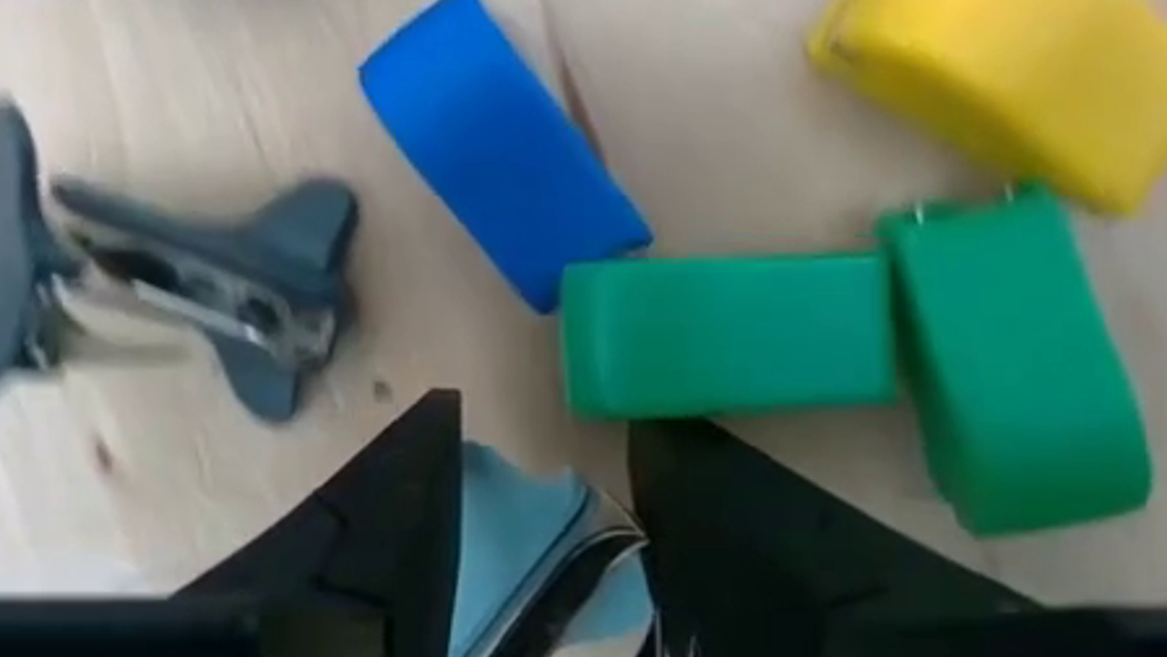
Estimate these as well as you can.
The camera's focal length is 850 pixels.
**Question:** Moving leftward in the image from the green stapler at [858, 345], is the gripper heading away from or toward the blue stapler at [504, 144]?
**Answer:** toward

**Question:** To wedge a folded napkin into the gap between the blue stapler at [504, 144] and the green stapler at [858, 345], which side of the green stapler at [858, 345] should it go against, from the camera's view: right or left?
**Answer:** left

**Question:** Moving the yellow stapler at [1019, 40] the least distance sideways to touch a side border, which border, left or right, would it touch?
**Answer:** right

